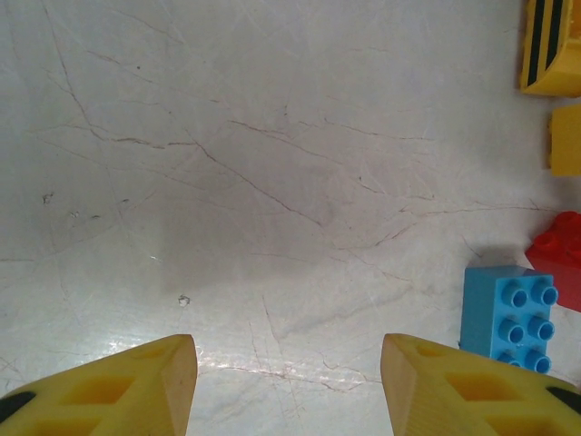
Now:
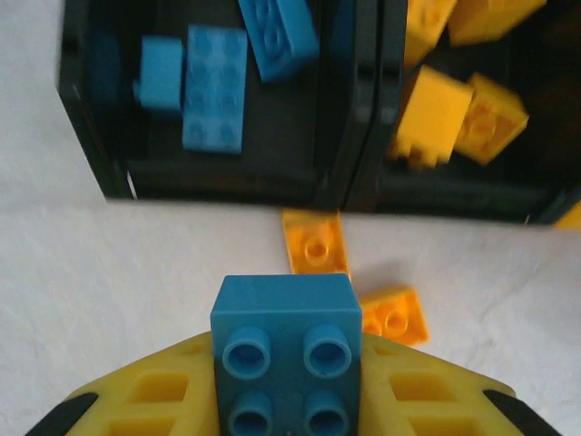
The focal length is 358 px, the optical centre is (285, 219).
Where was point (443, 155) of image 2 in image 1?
out of view
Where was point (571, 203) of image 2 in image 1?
out of view
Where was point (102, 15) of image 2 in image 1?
out of view
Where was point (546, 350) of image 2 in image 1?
out of view
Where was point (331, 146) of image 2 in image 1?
out of view
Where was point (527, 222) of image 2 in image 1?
out of view
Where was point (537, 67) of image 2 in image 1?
out of view
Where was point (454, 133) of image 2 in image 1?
out of view
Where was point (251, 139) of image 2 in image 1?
out of view
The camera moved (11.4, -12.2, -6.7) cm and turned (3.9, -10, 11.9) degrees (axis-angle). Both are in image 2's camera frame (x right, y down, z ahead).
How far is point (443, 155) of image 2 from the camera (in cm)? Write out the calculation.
Match in image 1: out of view, so can't triangulate
Depth ≈ 18.9 cm
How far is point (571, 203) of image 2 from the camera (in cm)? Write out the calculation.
Match in image 1: out of view, so can't triangulate
Depth ≈ 18.1 cm
